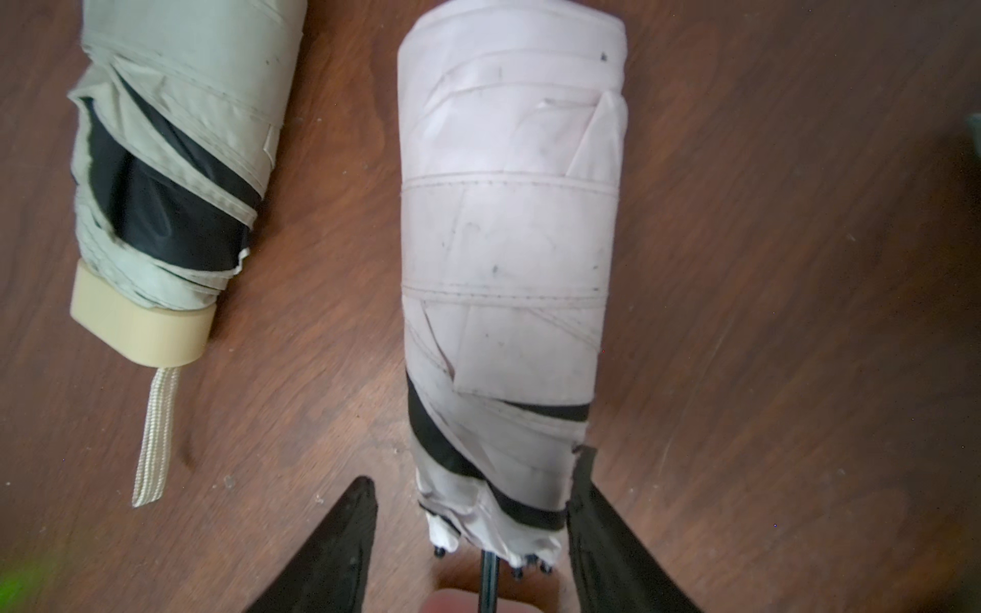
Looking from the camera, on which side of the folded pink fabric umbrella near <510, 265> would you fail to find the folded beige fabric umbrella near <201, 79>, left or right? right
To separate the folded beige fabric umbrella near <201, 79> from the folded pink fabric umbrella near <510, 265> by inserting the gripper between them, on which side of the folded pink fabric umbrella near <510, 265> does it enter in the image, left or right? left
